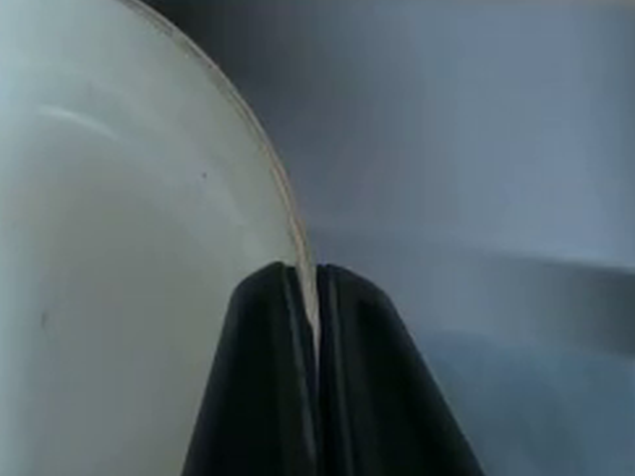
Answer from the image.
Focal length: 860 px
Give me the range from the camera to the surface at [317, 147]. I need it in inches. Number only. 23.6
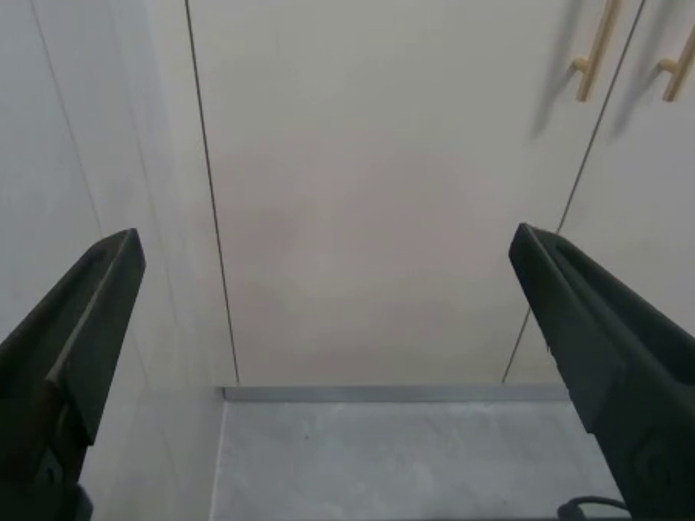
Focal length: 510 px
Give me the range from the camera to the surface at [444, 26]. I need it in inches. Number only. 17.4
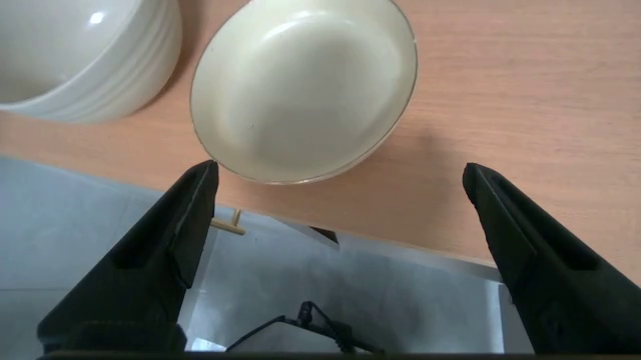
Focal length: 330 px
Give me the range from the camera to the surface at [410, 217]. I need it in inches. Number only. 7.4
